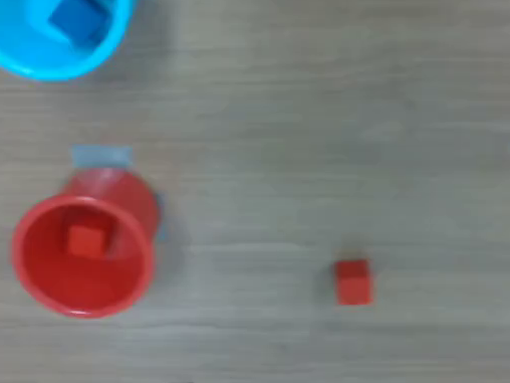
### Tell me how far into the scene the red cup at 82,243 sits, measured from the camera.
45.5 centimetres

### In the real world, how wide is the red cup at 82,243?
9.1 centimetres

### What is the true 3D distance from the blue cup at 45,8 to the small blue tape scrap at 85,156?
10.8 centimetres

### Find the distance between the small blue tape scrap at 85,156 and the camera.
45.8 centimetres

